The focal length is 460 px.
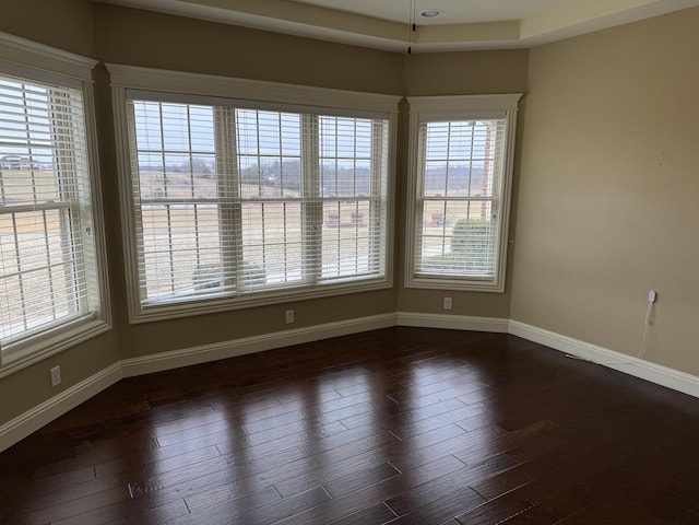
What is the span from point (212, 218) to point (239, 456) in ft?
6.09

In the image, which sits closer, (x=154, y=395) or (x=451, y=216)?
(x=154, y=395)

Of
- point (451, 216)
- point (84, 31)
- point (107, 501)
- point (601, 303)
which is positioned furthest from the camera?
point (451, 216)

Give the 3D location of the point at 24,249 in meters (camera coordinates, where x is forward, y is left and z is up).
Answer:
(2.68, 1.90, 0.07)

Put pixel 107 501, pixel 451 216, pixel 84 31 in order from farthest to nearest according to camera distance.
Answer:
pixel 451 216, pixel 84 31, pixel 107 501

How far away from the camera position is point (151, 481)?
7.50ft

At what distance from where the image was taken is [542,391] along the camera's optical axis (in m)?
3.29

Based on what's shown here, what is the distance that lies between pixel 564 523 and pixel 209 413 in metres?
2.07

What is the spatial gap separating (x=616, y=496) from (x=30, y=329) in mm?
3317

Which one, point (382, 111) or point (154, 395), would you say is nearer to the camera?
point (154, 395)

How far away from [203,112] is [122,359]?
195 cm

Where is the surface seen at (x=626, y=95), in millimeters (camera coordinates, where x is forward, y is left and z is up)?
(3449, -2079, 1251)

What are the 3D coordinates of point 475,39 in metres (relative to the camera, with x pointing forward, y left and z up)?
(3.86, -1.06, 1.87)

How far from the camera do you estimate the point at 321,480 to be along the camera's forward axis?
2293 millimetres

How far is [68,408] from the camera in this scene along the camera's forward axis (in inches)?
116

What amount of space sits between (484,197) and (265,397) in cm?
268

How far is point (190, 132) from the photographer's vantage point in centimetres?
341

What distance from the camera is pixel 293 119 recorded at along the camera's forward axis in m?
3.82

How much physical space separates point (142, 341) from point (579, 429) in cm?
308

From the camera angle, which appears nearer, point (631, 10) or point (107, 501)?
point (107, 501)

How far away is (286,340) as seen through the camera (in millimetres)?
4109

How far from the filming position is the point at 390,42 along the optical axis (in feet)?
12.7

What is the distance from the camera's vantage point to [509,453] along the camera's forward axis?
252 cm
